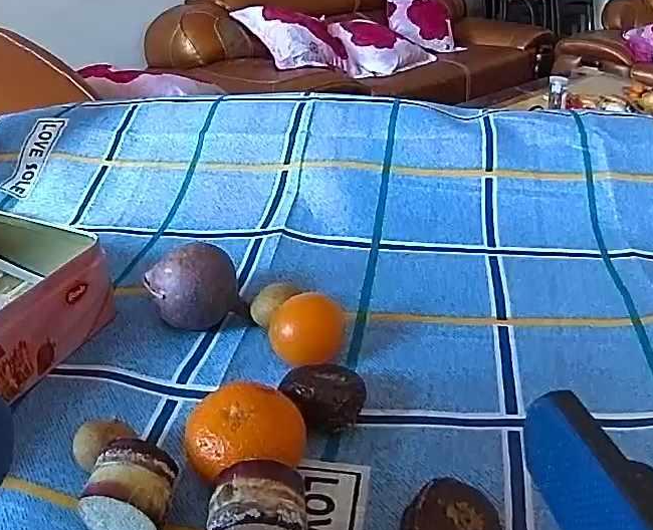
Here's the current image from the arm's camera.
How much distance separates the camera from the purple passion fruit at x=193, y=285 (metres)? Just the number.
0.308
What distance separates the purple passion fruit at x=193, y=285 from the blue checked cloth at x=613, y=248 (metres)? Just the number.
0.275
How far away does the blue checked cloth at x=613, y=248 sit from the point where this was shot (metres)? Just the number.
0.388
